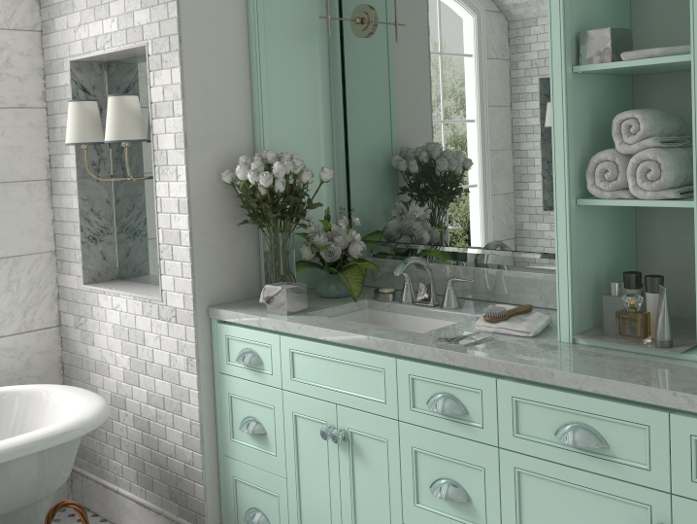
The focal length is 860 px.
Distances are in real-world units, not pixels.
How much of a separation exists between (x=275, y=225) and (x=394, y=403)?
37.6 inches

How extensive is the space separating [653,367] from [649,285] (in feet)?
1.06

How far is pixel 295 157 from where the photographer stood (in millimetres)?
3514

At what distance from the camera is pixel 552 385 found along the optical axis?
2521mm

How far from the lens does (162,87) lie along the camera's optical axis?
355cm

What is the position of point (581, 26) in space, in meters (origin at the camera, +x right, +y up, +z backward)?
(0.74, 0.74, -2.67)

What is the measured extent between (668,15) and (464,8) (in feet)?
2.79

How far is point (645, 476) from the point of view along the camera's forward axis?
2307mm

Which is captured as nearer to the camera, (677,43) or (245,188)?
(677,43)

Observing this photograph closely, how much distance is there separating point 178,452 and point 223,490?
262 mm

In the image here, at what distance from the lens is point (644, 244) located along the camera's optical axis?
2.98 meters

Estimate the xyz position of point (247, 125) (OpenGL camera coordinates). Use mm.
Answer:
(-441, 591, -3704)

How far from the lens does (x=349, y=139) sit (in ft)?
12.9

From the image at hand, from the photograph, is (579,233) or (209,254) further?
(209,254)

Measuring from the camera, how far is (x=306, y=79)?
3.85 meters

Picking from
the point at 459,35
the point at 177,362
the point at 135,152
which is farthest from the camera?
the point at 135,152

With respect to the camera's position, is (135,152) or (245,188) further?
(135,152)

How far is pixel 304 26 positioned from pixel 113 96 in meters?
0.90

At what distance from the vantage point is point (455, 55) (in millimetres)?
3435

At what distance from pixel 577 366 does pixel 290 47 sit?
202 centimetres

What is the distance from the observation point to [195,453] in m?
3.70

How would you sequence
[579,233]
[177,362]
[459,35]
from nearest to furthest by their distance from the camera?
[579,233], [459,35], [177,362]

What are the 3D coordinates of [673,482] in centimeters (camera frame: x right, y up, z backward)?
(83, -56, -225)
